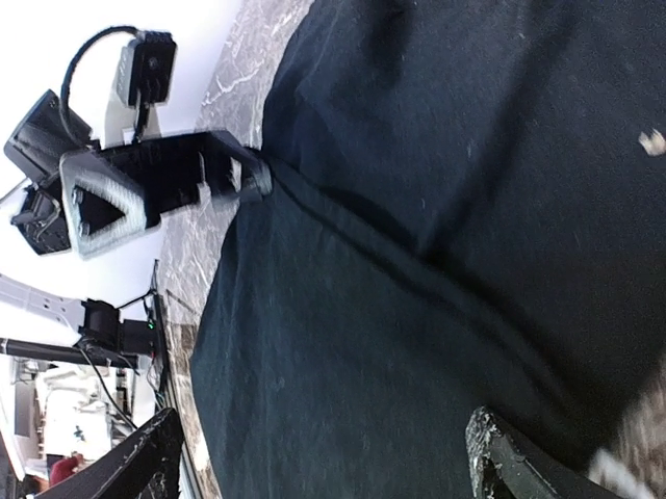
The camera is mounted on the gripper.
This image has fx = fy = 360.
Need depth of point (79, 159) from the camera.
(a) 59.6 centimeters
(b) 32.3 centimeters
(c) 17.5 centimeters
(d) 110.0 centimeters
Answer: c
Need to know if point (390, 106) is further from the camera than point (168, 105).
(a) No
(b) Yes
Answer: a
Need to know if point (416, 41) is further from the camera than point (463, 318).
(a) Yes
(b) No
Answer: a
In three-dimensional space, how far apart are point (79, 159) and point (390, 106)?
(a) 8.4 centimeters
(b) 17.8 centimeters
Answer: b
Depth to point (231, 428), please.
(a) 9.3 centimeters
(b) 35.6 centimeters
(c) 14.5 centimeters
(d) 22.8 centimeters
Answer: d
Does point (285, 456) lie beyond 40 centimeters of the camera?
(a) No
(b) Yes
Answer: a
